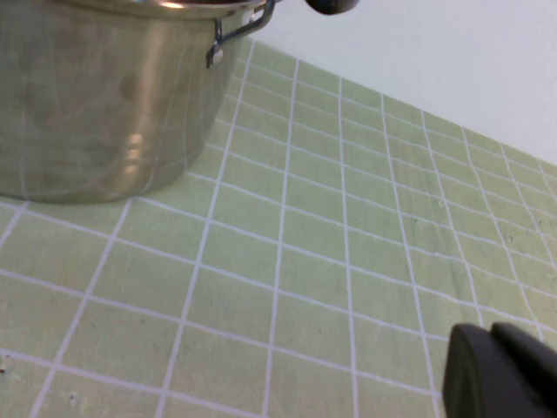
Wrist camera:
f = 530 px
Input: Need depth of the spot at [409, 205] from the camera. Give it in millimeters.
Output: Around 422 mm.
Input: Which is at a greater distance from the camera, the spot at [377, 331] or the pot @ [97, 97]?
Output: The spot at [377, 331].
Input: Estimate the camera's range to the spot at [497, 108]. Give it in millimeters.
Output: Around 552 mm.
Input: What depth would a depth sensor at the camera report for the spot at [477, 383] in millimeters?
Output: Around 90 mm.
